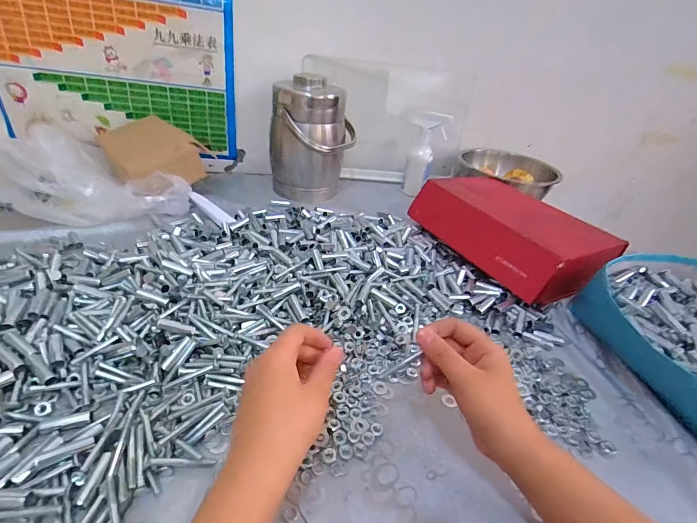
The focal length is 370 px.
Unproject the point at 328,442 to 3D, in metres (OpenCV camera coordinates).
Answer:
(-0.018, 0.170, 0.345)

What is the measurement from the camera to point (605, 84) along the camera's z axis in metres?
1.13

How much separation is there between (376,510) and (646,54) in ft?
4.52

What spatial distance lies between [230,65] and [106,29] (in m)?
0.23

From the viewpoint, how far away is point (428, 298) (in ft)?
1.71

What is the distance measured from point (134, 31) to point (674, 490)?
105.0 cm

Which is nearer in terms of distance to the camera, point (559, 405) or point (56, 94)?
point (559, 405)

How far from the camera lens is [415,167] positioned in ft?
2.81

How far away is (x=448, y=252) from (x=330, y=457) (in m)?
0.43

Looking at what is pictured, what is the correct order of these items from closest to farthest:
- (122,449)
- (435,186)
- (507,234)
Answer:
(122,449), (507,234), (435,186)

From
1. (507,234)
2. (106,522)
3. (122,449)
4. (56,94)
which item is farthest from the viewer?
(56,94)

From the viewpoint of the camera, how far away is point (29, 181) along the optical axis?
59.5 cm

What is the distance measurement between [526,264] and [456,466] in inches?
12.69

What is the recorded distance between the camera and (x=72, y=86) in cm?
75.5

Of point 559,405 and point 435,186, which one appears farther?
point 435,186

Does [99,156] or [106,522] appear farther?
[99,156]

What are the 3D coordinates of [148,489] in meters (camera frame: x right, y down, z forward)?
(-0.161, 0.184, 0.297)

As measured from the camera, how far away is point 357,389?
1.294 feet

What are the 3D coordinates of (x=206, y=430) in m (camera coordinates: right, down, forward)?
(-0.129, 0.154, 0.335)

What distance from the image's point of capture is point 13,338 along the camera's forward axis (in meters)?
0.38

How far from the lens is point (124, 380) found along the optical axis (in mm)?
374

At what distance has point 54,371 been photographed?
1.193ft

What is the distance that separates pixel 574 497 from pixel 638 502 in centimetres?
13.5
